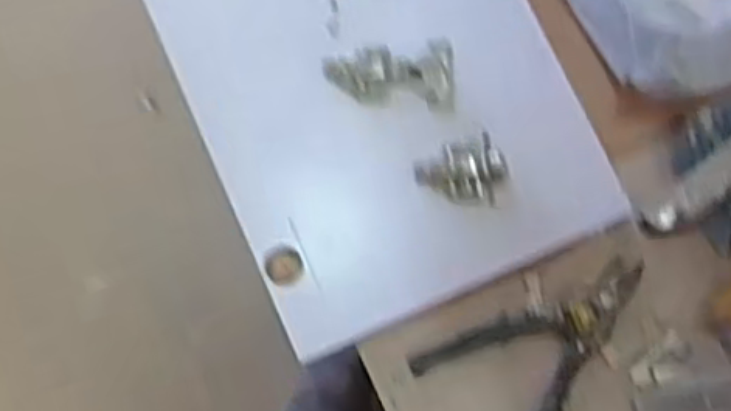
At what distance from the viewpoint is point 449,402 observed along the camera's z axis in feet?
3.019

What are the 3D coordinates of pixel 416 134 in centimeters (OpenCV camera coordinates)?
(4.9, -6.7, 92.2)

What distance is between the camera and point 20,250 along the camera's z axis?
1.513 metres

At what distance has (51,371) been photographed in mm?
1504

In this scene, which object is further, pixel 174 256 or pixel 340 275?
pixel 174 256

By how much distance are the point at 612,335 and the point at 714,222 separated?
0.154m

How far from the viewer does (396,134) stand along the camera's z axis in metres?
0.923

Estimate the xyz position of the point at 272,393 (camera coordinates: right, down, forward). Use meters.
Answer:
(-0.145, 0.294, 1.561)

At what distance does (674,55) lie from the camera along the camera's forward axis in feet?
2.832

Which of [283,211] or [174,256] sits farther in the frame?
[174,256]

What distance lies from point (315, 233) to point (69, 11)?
0.864m

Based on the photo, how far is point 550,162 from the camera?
0.918 metres

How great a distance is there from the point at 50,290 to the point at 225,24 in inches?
29.19

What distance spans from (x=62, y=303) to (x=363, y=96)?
0.783 m

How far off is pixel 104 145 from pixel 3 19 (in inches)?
9.76

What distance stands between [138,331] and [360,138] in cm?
75.1

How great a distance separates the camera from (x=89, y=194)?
1.535 m

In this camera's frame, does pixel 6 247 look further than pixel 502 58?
Yes

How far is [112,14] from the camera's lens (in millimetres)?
1612

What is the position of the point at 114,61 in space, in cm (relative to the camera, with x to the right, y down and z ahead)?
(-40.1, -23.1, 159.3)

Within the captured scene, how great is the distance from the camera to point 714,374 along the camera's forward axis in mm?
938
